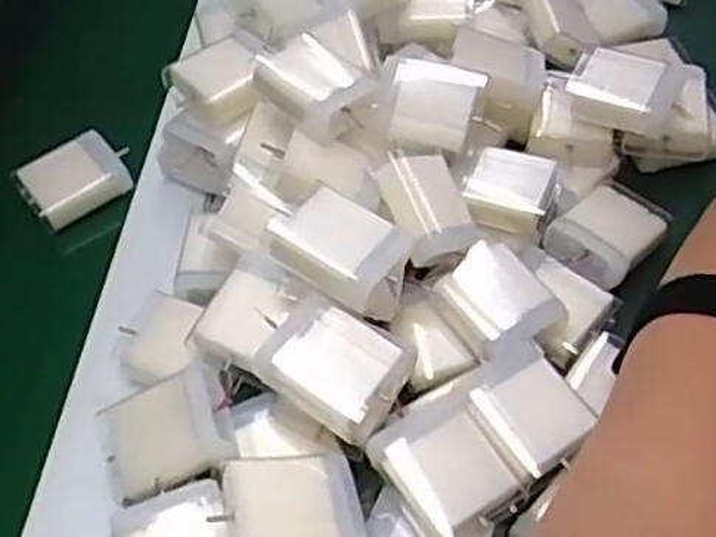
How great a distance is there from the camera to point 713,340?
32.1 cm

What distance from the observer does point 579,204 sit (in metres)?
0.443

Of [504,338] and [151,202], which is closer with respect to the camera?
[504,338]

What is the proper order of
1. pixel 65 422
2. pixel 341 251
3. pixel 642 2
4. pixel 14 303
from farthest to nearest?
pixel 14 303 → pixel 642 2 → pixel 65 422 → pixel 341 251

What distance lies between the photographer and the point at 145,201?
0.489m

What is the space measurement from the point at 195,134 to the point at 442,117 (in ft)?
0.406

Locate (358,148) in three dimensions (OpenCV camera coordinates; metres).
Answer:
(0.000, -0.057, 0.430)

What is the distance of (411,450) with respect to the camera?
353 millimetres

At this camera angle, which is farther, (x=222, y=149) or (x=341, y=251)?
(x=222, y=149)

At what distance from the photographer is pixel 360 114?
419 millimetres

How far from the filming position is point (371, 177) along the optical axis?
400 millimetres

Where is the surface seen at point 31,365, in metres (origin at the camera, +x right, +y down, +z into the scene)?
(-0.484, 0.143, 1.364)

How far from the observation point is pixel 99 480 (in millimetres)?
378

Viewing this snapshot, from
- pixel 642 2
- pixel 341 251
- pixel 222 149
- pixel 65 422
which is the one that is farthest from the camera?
pixel 642 2

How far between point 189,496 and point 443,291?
0.137 meters

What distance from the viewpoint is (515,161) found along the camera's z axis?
434 millimetres

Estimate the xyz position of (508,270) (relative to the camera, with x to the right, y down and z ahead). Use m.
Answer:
(0.067, 0.001, 0.401)

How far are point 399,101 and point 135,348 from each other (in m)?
0.169

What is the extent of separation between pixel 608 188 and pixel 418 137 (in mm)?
100

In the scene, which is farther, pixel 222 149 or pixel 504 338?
pixel 222 149

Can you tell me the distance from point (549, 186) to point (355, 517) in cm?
18.7

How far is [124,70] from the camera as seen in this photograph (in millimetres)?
1123

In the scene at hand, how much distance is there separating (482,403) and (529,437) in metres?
0.023
